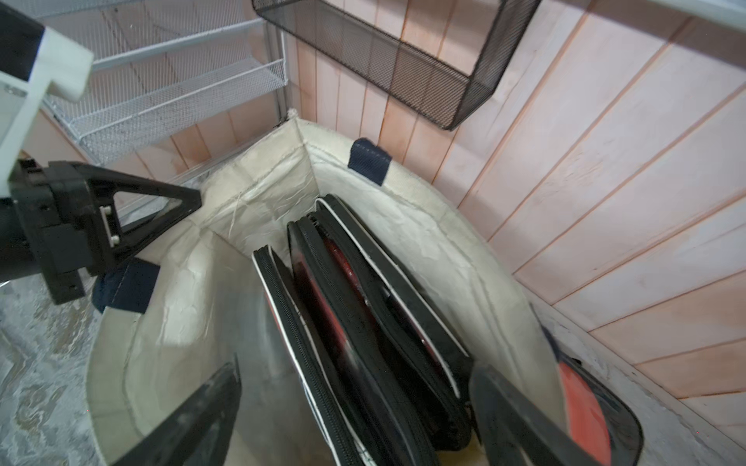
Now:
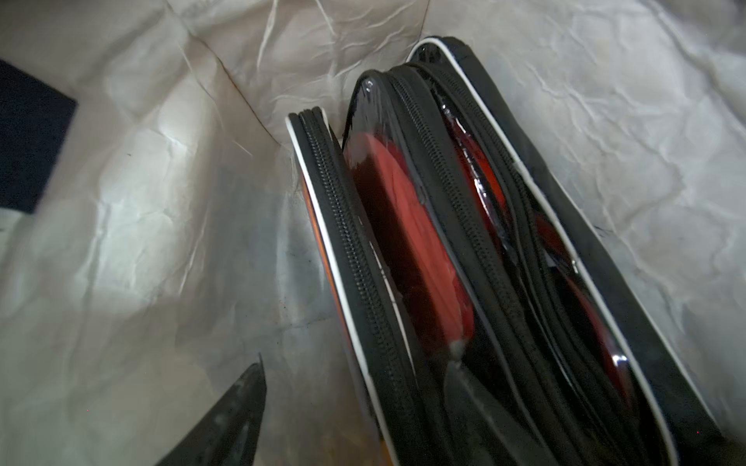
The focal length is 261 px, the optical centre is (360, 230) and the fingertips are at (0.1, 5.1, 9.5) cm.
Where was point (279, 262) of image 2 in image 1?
[260, 337]
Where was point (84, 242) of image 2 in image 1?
[159, 326]
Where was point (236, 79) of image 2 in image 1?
[223, 236]
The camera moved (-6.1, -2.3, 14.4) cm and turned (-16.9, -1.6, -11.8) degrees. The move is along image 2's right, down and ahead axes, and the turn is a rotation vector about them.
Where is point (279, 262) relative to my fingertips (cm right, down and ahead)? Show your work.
Match in image 1: (260, 337)
Lens distortion: small, but non-square pixels can throw off triangulation
Depth ≈ 22.1 cm
Right of the camera ≈ -6.8 cm
Down from the camera ≈ 2.5 cm
From the fingertips = (right, down, depth) − fingertips = (-6.8, 2.5, 22.1) − (0.1, 5.1, 9.5) = (-6.9, -2.6, 12.6) cm
Between the fingers? no
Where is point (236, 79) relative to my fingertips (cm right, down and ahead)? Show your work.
Match in image 1: (223, 236)
Lens distortion: small, but non-square pixels can throw off triangulation
Depth ≈ 12.3 cm
Right of the camera ≈ -5.8 cm
Down from the camera ≈ -6.6 cm
From the fingertips = (right, down, depth) − fingertips = (-5.8, -6.6, 12.3) − (0.1, 5.1, 9.5) = (-5.9, -11.7, 2.8) cm
Between the fingers? no
